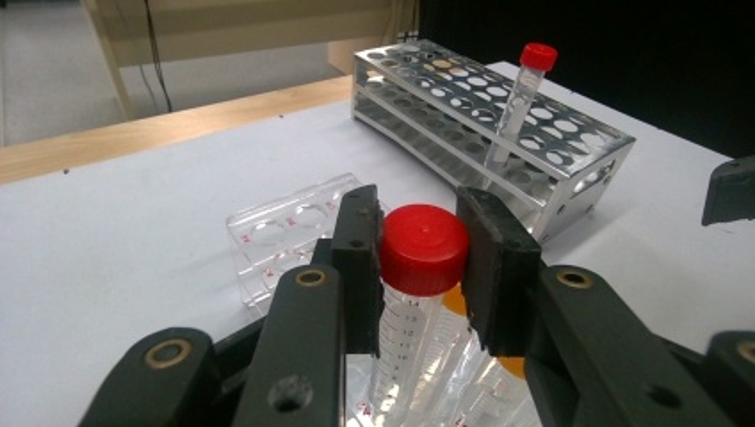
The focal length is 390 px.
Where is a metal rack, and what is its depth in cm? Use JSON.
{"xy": [428, 95], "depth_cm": 32.6}
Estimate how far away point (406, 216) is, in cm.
9.3
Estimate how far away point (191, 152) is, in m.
0.358
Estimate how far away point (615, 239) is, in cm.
32.0
